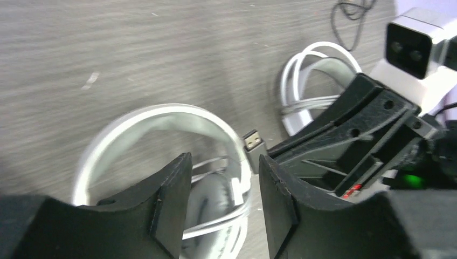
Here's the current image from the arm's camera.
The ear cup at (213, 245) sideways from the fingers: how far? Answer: Roughly 1.1 centimeters left for the ear cup at (213, 245).
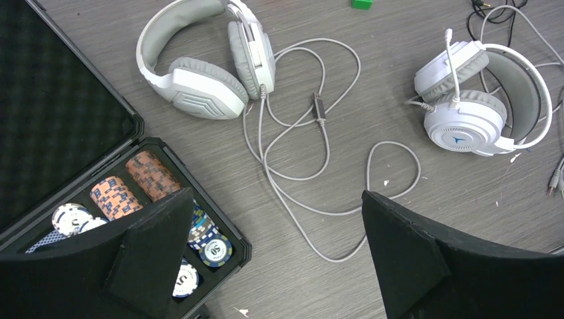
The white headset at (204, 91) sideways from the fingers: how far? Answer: Roughly 9.2 centimeters left for the white headset at (204, 91).
